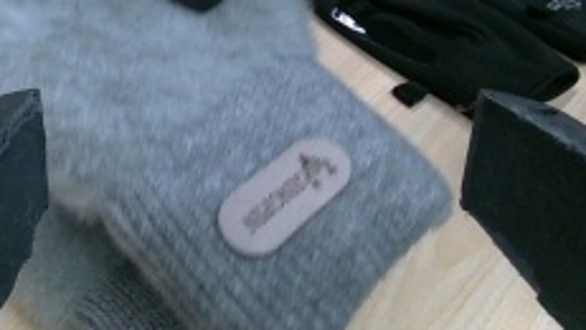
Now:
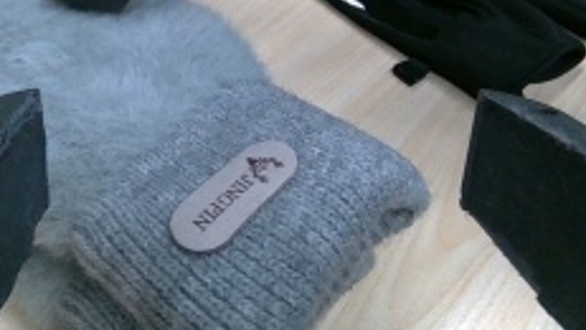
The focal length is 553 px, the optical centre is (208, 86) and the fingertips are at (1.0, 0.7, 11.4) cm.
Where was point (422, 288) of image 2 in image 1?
[421, 303]
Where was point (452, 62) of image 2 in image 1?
[450, 84]
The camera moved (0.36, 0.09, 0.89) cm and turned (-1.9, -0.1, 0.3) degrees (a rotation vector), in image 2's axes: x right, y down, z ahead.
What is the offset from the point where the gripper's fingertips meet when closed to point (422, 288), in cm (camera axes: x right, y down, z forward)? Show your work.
In image 1: (421, 303)
Lens distortion: small
Corrected for the turn = (421, 303) rotated by (1.9, 0.1, -0.3) degrees = (421, 281)
Shift in y = 281 - 288 = -7 px, too small to triangulate
Depth by eye ~ 19.5 cm
Right of the camera = (x - centre x) * depth / focal length = (422 - 208) * 19.5 / 553 = 7.5 cm
Down from the camera = (y - centre y) * depth / focal length = (288 - 86) * 19.5 / 553 = 7.1 cm
Offset = (right, down, depth) - fingertips = (7.5, 7.1, 19.5) - (1.0, 0.7, 11.4) = (6.5, 6.4, 8.1) cm
Between the fingers? no
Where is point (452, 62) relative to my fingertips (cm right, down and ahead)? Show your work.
In image 1: (450, 84)
Lens distortion: small
Corrected for the turn = (450, 84) rotated by (1.9, 0.1, -0.3) degrees = (451, 64)
Shift in y = 64 - 62 = 2 px, too small to triangulate
Depth by eye ~ 27.3 cm
Right of the camera = (x - centre x) * depth / focal length = (452 - 208) * 27.3 / 553 = 12.0 cm
Down from the camera = (y - centre y) * depth / focal length = (62 - 86) * 27.3 / 553 = -1.2 cm
Offset = (right, down, depth) - fingertips = (12.0, -1.2, 27.3) - (1.0, 0.7, 11.4) = (11.0, -1.9, 15.9) cm
Between the fingers? no
